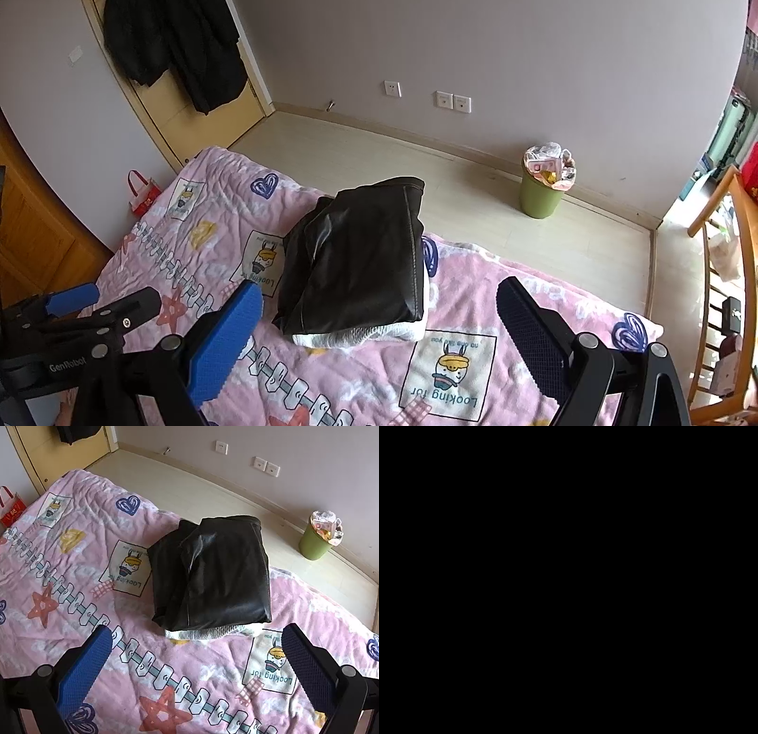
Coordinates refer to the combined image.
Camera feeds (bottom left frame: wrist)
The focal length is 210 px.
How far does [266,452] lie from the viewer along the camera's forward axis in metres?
1.129

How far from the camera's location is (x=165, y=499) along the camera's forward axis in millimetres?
1538

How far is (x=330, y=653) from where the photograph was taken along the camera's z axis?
1.884 ft

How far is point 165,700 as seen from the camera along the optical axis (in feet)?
1.775

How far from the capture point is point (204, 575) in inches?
22.47

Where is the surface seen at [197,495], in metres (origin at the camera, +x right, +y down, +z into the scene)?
(0.058, -0.640, 1.553)

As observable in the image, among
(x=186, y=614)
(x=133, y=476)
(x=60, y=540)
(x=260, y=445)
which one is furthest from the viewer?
(x=133, y=476)

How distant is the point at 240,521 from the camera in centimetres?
69.3

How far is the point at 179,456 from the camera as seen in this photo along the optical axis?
1603 millimetres

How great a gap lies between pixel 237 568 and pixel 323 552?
968 millimetres

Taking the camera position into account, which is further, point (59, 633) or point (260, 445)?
point (260, 445)

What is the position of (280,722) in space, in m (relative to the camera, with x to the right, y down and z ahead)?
(0.270, 0.436, 0.502)

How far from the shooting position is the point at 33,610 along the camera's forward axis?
65.9cm

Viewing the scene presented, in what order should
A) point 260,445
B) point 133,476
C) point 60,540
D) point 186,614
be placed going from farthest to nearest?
point 133,476 → point 260,445 → point 60,540 → point 186,614

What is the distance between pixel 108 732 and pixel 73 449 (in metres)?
2.121

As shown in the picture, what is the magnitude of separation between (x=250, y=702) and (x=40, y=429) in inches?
85.24

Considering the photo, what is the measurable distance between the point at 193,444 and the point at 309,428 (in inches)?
35.08

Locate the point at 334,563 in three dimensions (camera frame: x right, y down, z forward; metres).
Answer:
(1.051, -0.107, 1.296)

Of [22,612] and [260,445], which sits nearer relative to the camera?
[22,612]

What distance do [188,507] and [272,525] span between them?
2.058ft

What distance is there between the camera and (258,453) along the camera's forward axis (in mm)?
1173

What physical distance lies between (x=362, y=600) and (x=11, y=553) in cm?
215.8
